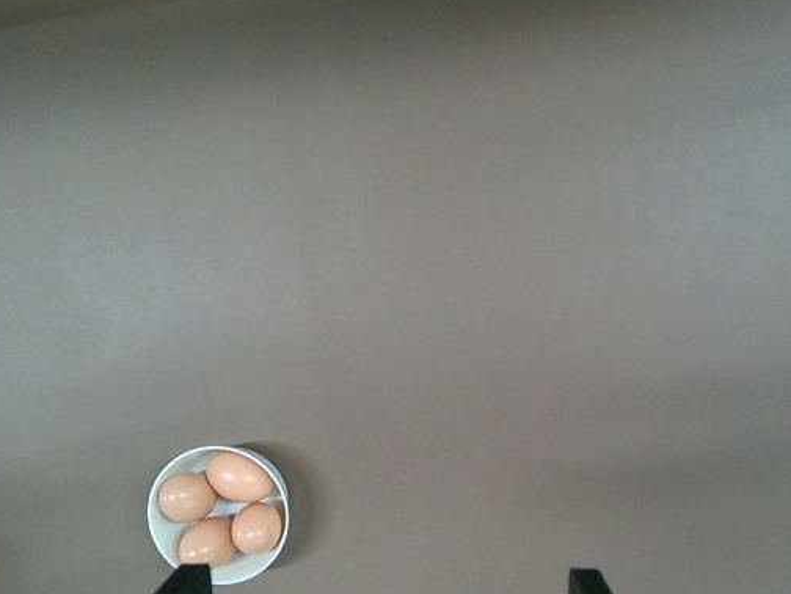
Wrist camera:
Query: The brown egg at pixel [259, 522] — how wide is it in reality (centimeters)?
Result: 4.0 cm wide.
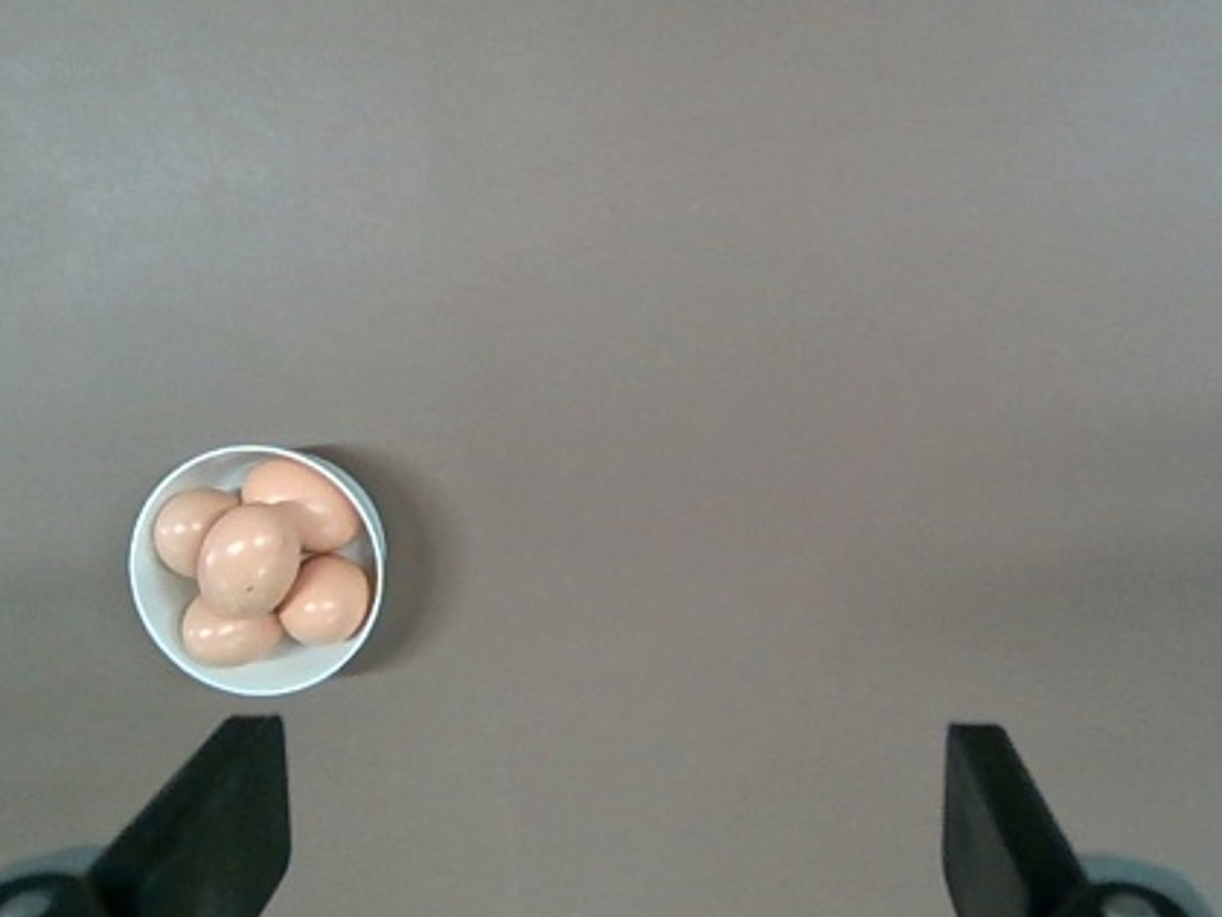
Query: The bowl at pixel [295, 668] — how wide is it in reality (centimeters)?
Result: 11.5 cm wide.
